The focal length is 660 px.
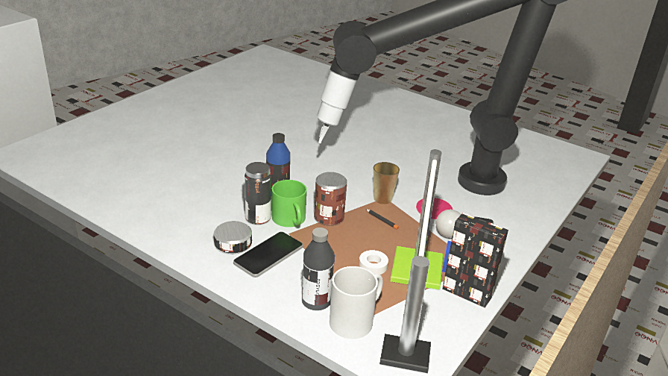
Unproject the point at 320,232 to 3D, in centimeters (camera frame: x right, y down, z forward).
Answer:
(-2.6, 8.5, 125.1)

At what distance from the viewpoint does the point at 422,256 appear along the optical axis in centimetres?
112.0

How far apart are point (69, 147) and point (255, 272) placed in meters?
0.755

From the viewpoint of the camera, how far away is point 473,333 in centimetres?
129.1

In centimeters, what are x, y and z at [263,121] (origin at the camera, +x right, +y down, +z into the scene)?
(-21.5, -20.1, 200.1)

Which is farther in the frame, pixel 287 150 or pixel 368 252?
pixel 287 150

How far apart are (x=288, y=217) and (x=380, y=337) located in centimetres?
40.0

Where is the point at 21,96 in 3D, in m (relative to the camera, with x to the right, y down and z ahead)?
(-1.004, -0.294, 2.112)

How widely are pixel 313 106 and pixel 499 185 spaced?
0.690 meters

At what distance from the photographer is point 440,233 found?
153.8cm

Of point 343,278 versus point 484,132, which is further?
point 484,132

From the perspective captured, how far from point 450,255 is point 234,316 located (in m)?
1.379

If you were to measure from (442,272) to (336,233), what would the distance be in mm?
265

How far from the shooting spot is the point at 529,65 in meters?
1.559

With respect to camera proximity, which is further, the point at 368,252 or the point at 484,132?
the point at 484,132

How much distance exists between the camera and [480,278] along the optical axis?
1.327 m

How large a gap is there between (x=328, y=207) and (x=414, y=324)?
444mm

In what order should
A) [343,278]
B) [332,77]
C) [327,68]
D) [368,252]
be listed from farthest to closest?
[327,68], [332,77], [368,252], [343,278]

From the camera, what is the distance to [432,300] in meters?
1.365

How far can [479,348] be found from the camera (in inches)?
96.60

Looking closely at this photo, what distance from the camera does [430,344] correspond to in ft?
4.065

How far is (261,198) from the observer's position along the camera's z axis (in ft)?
4.950

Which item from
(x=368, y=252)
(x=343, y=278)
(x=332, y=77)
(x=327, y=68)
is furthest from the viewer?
(x=327, y=68)
